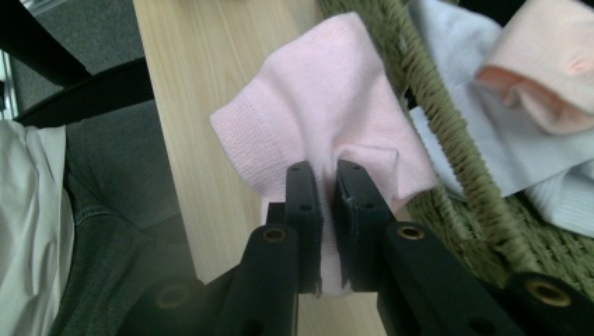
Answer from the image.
The depth of the pink sock seen at (315, 114) is 11.5 centimetres.
The distance between the lens and the surface at (202, 245) is 24.7 centimetres.
The surface at (366, 244) has a depth from the camera of 7.8 centimetres.
The distance between the lens and the surface at (66, 227) is 32.4 centimetres.
The segment joining the surface at (66, 227) and the pink sock seen at (315, 114) has a length of 33.9 centimetres.
